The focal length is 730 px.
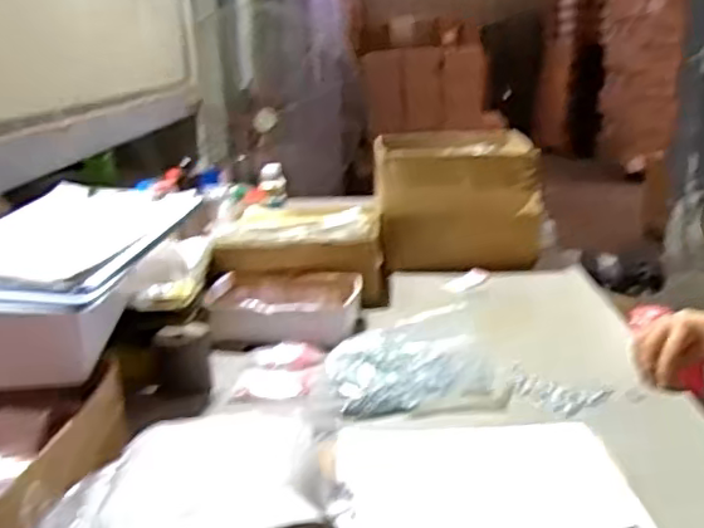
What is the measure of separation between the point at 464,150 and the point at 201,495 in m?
1.305

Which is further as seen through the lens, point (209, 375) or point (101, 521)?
point (209, 375)

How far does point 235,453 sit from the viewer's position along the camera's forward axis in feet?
2.066

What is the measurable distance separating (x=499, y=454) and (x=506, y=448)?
0.015 meters

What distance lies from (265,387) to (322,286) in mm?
354

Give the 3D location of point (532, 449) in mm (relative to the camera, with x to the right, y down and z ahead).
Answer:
(210, 216, 854)

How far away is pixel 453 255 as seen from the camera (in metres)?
1.586

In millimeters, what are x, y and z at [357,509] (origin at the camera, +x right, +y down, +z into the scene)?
(6, 253, 754)

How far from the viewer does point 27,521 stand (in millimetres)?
619

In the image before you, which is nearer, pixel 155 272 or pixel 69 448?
pixel 69 448

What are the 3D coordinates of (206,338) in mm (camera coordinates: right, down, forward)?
(-221, 114, 1112)

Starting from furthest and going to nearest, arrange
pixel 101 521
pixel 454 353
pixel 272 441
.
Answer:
1. pixel 454 353
2. pixel 272 441
3. pixel 101 521

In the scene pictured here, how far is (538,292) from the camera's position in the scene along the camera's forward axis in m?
1.393

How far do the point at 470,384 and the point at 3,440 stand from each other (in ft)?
1.952

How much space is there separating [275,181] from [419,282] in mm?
758

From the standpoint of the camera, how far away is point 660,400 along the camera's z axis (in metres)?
0.975

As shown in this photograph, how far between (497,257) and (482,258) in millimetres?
33

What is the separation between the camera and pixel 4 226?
3.322 ft

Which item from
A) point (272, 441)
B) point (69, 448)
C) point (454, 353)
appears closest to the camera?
point (272, 441)

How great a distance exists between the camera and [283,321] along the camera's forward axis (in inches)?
46.44

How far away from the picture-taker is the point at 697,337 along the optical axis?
1.029 metres

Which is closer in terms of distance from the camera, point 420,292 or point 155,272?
point 155,272

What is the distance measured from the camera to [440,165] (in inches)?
61.34
